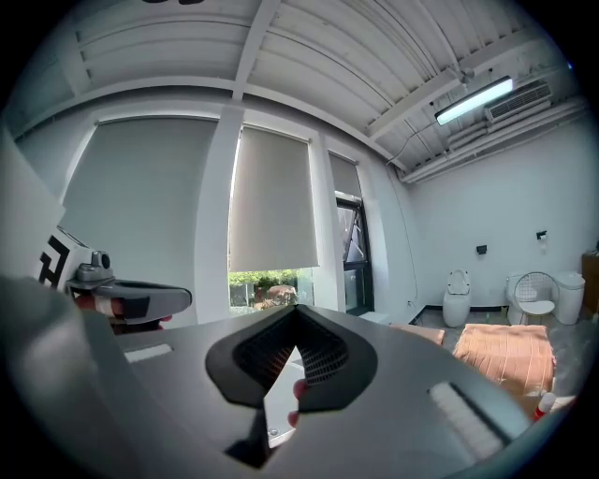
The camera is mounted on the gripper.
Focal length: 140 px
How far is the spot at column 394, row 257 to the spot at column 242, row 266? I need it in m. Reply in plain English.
A straight line from the spot at column 394, row 257 to the spot at column 242, row 266 would be 1.77 m long.

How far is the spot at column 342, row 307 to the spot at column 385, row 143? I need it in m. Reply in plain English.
A straight line from the spot at column 342, row 307 to the spot at column 385, row 143 would be 2.42 m long.

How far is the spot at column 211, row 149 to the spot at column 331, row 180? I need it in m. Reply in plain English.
A straight line from the spot at column 211, row 149 to the spot at column 331, row 180 would be 1.08 m long.

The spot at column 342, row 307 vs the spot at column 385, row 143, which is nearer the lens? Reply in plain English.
In the depth comparison of the spot at column 342, row 307 and the spot at column 385, row 143, the closer one is the spot at column 342, row 307.

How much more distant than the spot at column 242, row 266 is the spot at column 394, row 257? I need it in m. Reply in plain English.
Taking the spot at column 242, row 266 as the reference, the spot at column 394, row 257 is farther away by 0.62 m.

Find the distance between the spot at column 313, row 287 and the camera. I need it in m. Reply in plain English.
The photo places the spot at column 313, row 287 at a depth of 1.42 m.

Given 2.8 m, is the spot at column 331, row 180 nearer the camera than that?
yes

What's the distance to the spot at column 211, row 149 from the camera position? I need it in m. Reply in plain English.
The depth of the spot at column 211, row 149 is 0.86 m.

